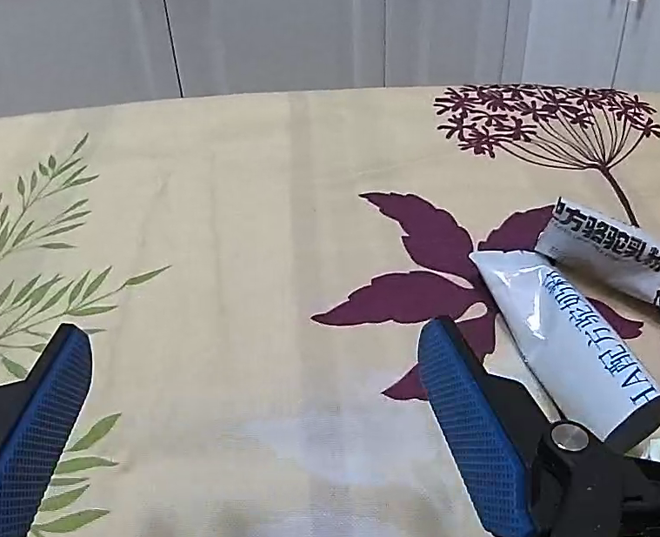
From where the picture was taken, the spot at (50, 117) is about 33.7 centimeters away.
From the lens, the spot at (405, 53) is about 107.2 centimeters away.
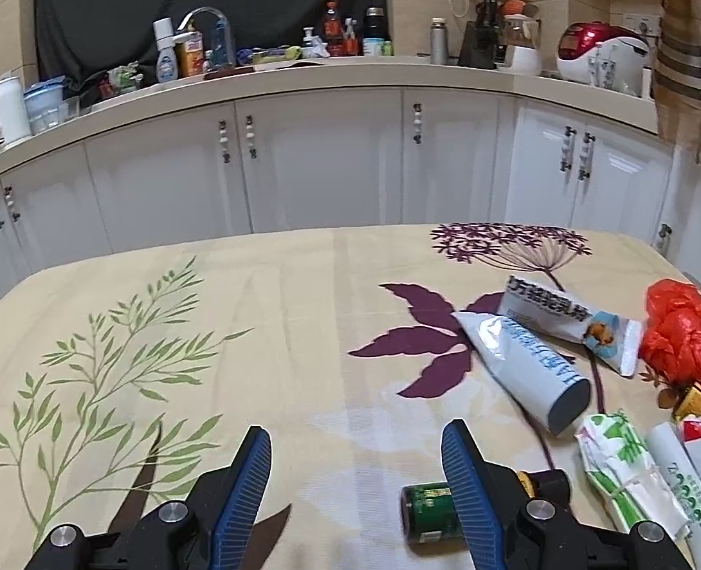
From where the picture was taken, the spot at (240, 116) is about 92.6 centimeters away.
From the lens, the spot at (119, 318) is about 28.0 centimeters away.
